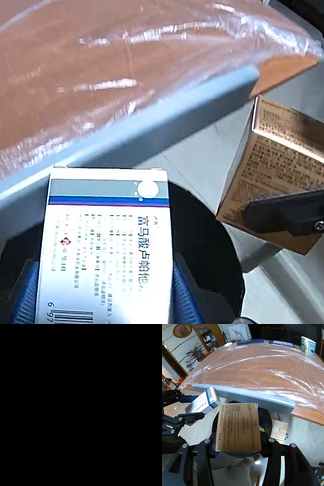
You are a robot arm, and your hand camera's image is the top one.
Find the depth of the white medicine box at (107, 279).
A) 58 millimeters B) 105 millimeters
B
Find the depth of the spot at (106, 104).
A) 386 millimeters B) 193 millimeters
B
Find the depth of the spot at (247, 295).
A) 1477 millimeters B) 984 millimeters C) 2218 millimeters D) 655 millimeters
B
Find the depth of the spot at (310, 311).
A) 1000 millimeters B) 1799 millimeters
A
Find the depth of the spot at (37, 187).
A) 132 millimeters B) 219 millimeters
A
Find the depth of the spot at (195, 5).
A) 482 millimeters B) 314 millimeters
B
